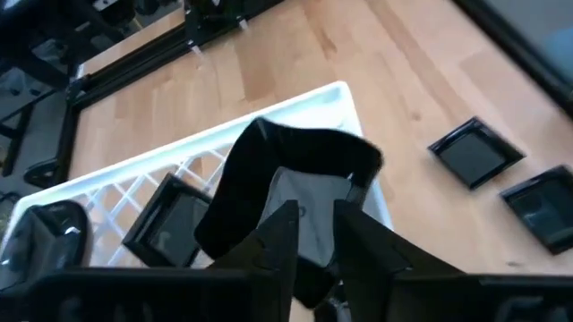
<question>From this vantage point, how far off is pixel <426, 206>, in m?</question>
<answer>0.305 m.</answer>
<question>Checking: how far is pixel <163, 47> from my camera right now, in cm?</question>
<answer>61.1 cm.</answer>
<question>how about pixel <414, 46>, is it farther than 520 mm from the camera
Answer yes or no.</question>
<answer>No.</answer>
